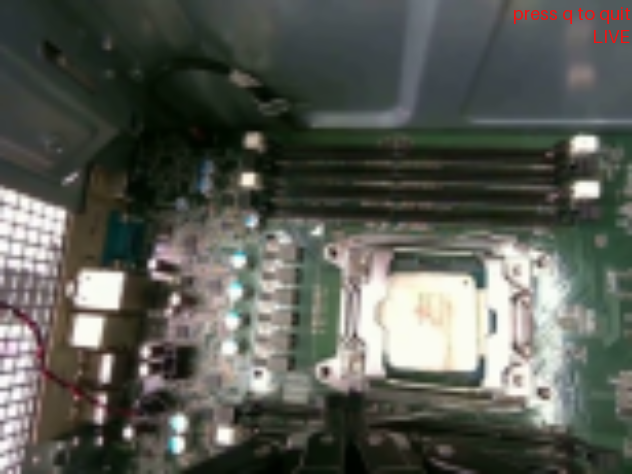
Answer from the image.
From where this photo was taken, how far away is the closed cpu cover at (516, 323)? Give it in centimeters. ~16.7cm
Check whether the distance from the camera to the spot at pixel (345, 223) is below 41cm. Yep
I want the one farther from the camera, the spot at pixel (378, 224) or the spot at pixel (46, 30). The spot at pixel (378, 224)
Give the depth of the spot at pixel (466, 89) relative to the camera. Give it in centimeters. ~16.2cm
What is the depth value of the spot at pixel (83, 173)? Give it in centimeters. ~18.2cm
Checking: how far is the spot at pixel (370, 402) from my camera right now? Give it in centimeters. ~17.5cm
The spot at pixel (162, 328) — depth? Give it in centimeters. ~19.6cm
